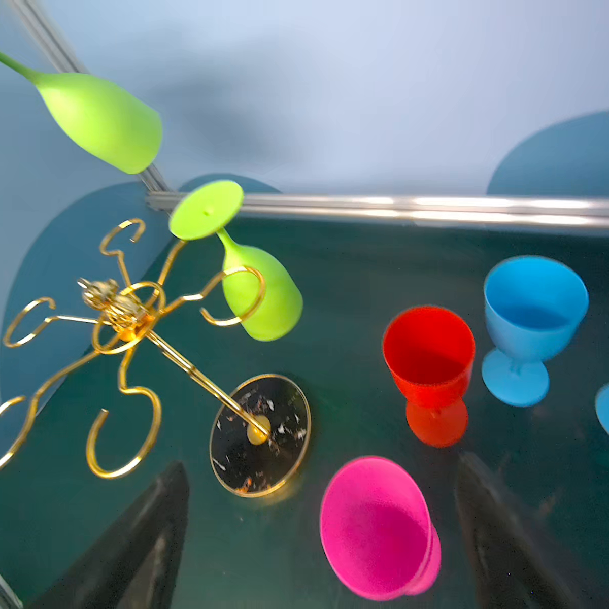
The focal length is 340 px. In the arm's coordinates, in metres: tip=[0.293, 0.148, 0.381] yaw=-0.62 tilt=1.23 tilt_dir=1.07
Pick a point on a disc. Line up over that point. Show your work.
Disc: at (252, 468)
Where the gripper would land: (419, 578)
Error right in the picture ≈ -0.194 m
Error up in the picture ≈ 0.111 m
Picture right, in the arm's axes = (cos(yaw), sin(yaw)) = (cos(-0.62), sin(-0.62)) = (0.814, -0.581)
Picture up, in the arm's axes = (-sin(yaw), cos(yaw)) = (0.581, 0.814)
Move = error right * picture right + error up * picture up = -0.194 * (0.814, -0.581) + 0.111 * (0.581, 0.814) = (-0.093, 0.203) m
Goal = tip + move = (0.293, 0.148) + (-0.093, 0.203) = (0.200, 0.351) m
Distance to move = sqrt((-0.093)^2 + 0.203^2) = 0.223 m
Lined up before moving (within 0.02 m)? 0.223 >= 0.02, so no
